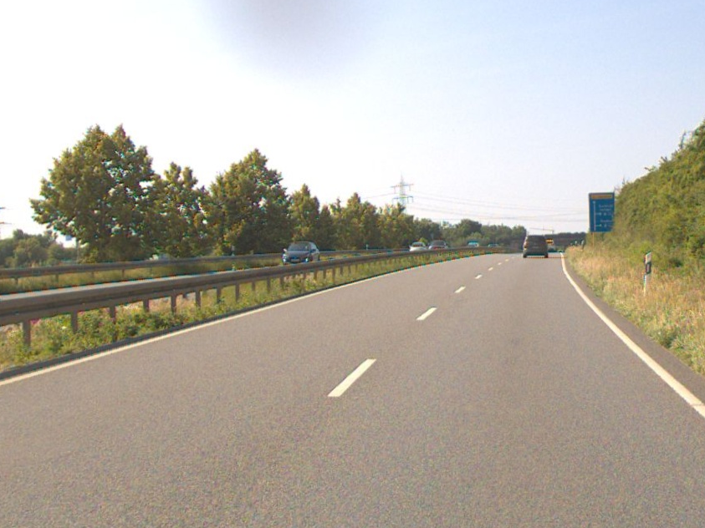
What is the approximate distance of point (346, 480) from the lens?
8742 mm

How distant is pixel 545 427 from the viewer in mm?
11030

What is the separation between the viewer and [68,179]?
70147 millimetres

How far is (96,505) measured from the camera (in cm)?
808

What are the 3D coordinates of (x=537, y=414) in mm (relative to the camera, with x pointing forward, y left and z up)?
(11912, -1632, -1276)

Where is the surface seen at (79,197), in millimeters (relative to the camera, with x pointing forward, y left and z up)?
(70015, 13588, 3178)

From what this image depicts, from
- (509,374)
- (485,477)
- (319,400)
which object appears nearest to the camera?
(485,477)

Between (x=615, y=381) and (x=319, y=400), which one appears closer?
(x=319, y=400)

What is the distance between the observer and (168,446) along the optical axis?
33.8 feet

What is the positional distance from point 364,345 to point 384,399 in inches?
257

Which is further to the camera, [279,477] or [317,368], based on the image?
[317,368]

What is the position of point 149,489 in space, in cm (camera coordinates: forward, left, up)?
(851, 123, -131)

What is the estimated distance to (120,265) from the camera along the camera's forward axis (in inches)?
2355

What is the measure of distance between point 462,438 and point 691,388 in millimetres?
4241

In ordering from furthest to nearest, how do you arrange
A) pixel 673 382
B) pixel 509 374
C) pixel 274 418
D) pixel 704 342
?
1. pixel 704 342
2. pixel 509 374
3. pixel 673 382
4. pixel 274 418

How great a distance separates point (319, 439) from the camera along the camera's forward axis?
10.5m

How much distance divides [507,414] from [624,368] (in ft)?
14.8

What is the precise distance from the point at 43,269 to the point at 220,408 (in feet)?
130

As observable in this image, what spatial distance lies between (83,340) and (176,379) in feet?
19.3

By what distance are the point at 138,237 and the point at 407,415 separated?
59.3 m

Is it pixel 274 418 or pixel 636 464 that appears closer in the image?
pixel 636 464

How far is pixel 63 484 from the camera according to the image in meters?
8.95

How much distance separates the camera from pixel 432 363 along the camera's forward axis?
1674cm
